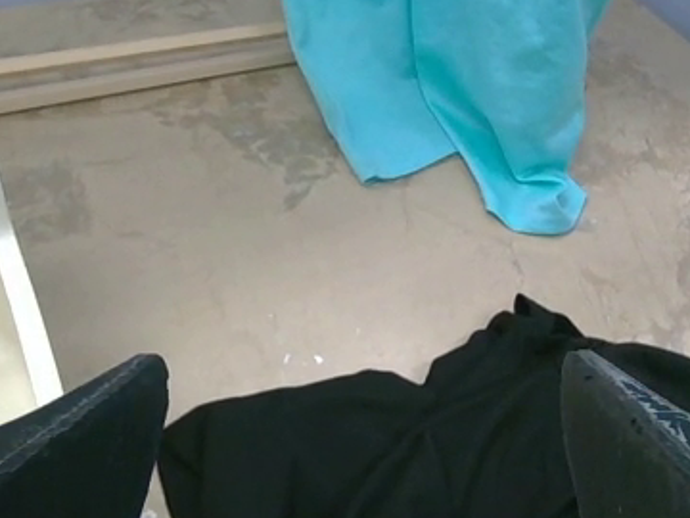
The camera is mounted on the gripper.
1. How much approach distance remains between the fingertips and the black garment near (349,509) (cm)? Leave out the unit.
8.4
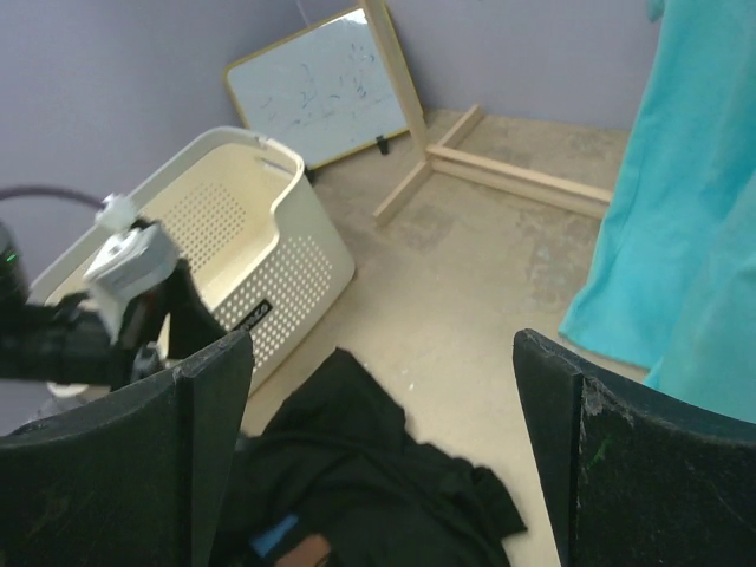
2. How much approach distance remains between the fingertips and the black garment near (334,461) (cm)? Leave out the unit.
7.6
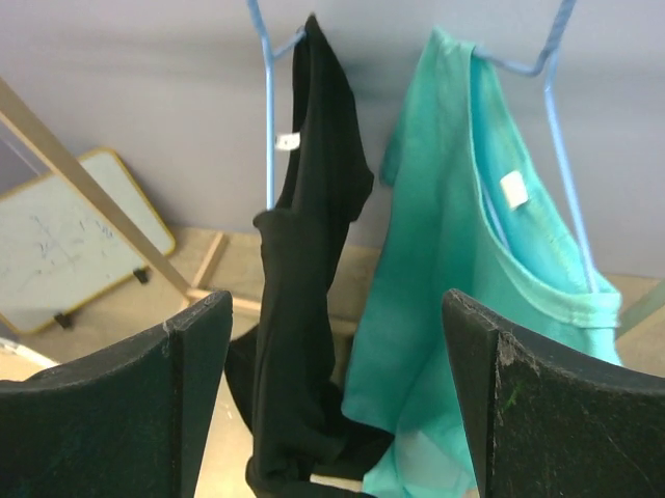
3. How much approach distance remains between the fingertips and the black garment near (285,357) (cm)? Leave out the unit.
2.3
